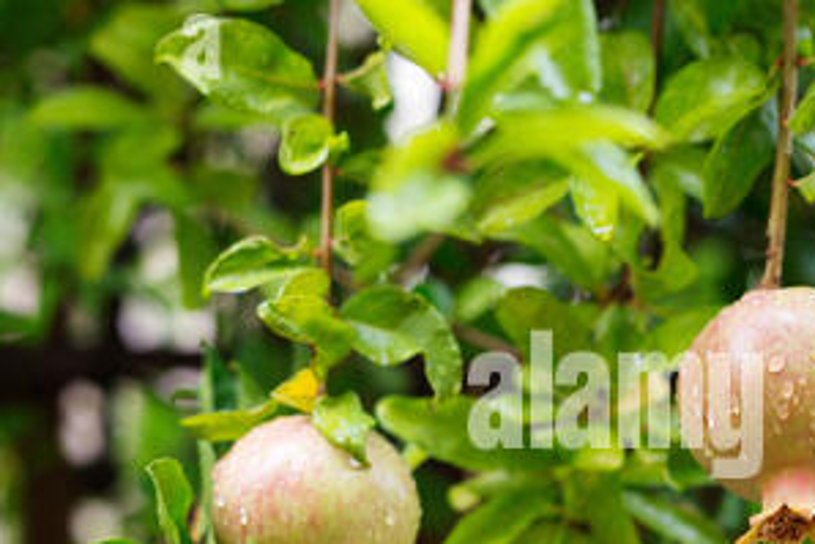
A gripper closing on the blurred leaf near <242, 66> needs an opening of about two centimetres.
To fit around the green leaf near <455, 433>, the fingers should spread two centimetres.
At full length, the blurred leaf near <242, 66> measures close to four centimetres.
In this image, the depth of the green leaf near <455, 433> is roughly fifty-three centimetres.
